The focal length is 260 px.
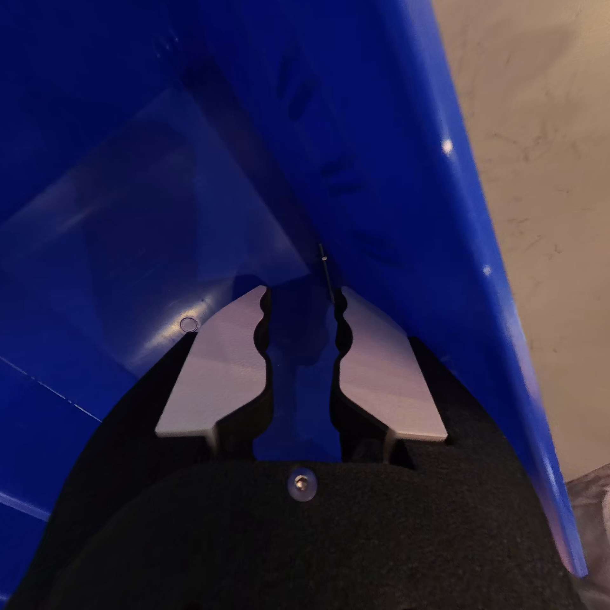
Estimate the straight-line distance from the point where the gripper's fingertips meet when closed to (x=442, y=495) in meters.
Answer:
0.109

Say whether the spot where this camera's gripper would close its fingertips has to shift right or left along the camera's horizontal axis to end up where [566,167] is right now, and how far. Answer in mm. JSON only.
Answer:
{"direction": "right", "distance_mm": 148}

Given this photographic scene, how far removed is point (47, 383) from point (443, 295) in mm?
212

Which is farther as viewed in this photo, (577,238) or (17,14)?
(577,238)

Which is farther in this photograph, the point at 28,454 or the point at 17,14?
the point at 28,454

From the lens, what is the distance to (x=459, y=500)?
0.048 m

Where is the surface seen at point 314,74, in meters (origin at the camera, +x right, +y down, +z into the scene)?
(0.002, -0.047, 0.052)

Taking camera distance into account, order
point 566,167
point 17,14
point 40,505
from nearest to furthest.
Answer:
point 17,14
point 40,505
point 566,167

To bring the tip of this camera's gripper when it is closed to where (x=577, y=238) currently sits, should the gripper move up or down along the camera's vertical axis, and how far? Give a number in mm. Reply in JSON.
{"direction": "up", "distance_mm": 34}

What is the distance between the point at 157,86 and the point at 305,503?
149 mm

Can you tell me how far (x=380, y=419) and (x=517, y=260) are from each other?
0.534 feet

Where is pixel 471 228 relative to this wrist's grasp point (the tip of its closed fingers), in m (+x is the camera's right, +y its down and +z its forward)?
(0.029, -0.005, -0.101)

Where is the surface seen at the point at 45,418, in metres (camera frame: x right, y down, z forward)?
(-0.145, 0.064, 0.143)

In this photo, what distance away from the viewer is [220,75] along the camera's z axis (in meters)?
0.108

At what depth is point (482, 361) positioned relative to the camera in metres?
0.067

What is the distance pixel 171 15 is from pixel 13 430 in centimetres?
19.3

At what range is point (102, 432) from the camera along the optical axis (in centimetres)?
6.1

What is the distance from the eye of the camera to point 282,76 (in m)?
0.064

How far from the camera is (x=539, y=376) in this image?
0.210m

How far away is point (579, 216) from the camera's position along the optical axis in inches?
6.19

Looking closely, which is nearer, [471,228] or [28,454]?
[471,228]

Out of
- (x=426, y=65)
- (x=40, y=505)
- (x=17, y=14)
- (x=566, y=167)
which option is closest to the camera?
(x=426, y=65)

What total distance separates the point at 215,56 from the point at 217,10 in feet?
0.109

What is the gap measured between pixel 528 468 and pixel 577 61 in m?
0.185

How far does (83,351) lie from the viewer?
0.482 ft

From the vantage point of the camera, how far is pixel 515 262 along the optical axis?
0.164 meters

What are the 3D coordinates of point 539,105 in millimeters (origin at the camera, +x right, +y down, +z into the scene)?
(119, -101, 130)
